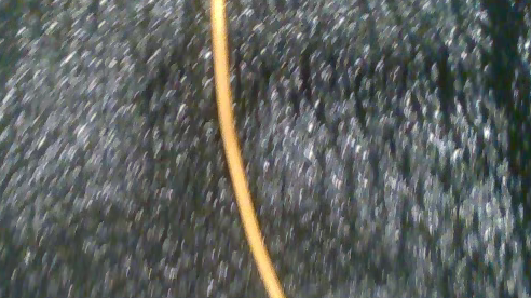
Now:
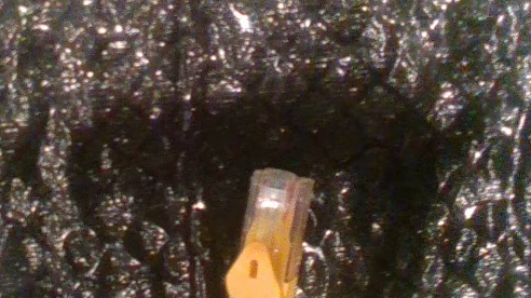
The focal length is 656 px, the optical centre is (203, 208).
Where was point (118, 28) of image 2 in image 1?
out of view
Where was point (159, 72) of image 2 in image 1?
out of view
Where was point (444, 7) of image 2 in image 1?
out of view
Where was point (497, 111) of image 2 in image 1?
out of view
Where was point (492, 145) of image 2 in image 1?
out of view
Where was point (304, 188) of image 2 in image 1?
out of view
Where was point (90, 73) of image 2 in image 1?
out of view
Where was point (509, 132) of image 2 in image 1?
out of view
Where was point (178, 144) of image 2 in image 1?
out of view
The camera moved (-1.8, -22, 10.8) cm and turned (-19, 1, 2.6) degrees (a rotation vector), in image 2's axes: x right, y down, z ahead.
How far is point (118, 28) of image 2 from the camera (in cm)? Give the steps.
Same point in image 1: out of view, so can't triangulate
Depth ≈ 12.5 cm
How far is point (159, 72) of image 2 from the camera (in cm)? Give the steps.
Same point in image 1: out of view, so can't triangulate
Depth ≈ 12.8 cm
